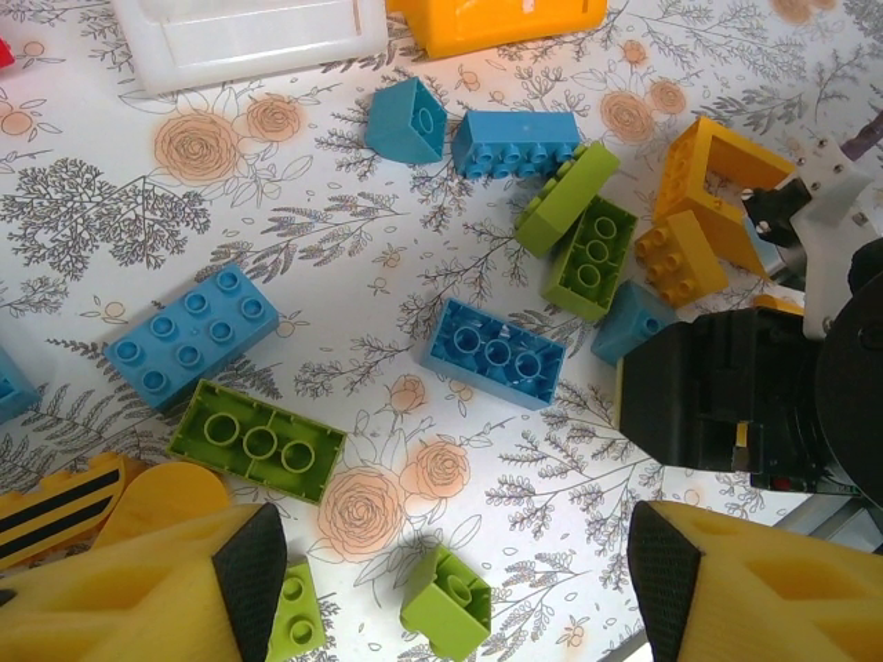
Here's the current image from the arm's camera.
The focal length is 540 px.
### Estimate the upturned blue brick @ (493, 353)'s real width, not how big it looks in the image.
34 mm

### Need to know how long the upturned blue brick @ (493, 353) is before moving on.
64 mm

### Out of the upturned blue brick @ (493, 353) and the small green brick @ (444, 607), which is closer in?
the small green brick

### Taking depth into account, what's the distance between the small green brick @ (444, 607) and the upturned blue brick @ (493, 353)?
113 mm

